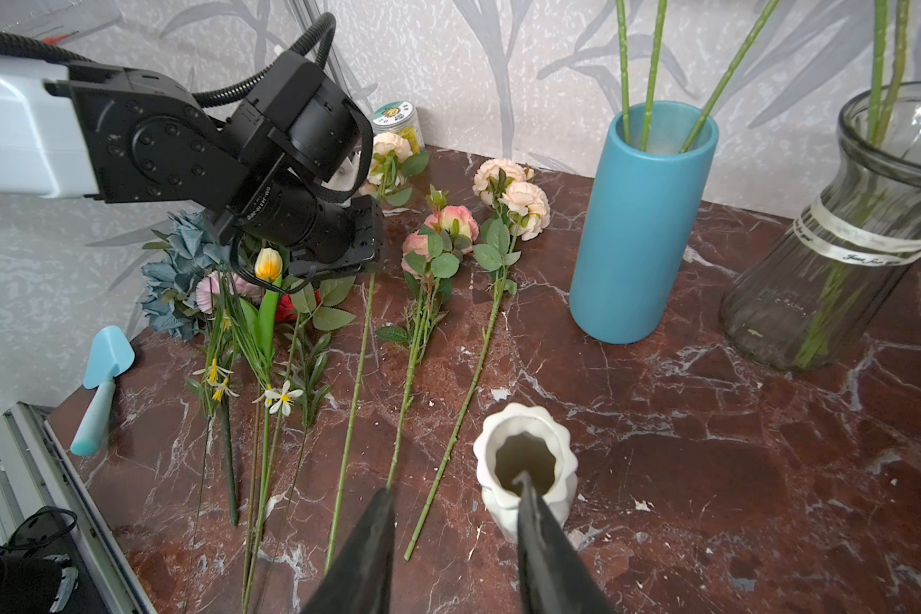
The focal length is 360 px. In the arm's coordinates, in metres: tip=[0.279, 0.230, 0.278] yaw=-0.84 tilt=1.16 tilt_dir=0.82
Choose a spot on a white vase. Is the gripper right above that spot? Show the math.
White vase: at (520, 443)
Spot straight below the gripper: (519, 578)
Offset right in the picture ≈ 0.016 m
Offset up in the picture ≈ 0.050 m
Picture right, in the arm's axes = (cos(yaw), sin(yaw)) = (cos(-0.84), sin(-0.84)) = (0.667, -0.745)
Picture up, in the arm's axes = (-sin(yaw), cos(yaw)) = (0.745, 0.667)
Move = offset right * picture right + offset up * picture up = 0.016 * (0.667, -0.745) + 0.050 * (0.745, 0.667) = (0.048, 0.021) m
Goal = tip + move = (0.279, 0.230) + (0.048, 0.021) = (0.327, 0.251) m
Distance to move = sqrt(0.048^2 + 0.021^2) = 0.052 m
Lined up (within 0.02 m)? 0.052 >= 0.02, so no
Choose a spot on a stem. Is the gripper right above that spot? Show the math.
Stem: at (766, 14)
Spot straight below the gripper: (519, 578)
Offset right in the picture ≈ 0.192 m
Offset up in the picture ≈ 0.241 m
Picture right, in the arm's axes = (cos(yaw), sin(yaw)) = (cos(-0.84), sin(-0.84)) = (0.667, -0.745)
Picture up, in the arm's axes = (-sin(yaw), cos(yaw)) = (0.745, 0.667)
Move = offset right * picture right + offset up * picture up = 0.192 * (0.667, -0.745) + 0.241 * (0.745, 0.667) = (0.308, 0.018) m
Goal = tip + move = (0.279, 0.230) + (0.308, 0.018) = (0.587, 0.248) m
Distance to move = sqrt(0.308^2 + 0.018^2) = 0.309 m
Lined up (within 0.02 m)? 0.309 >= 0.02, so no
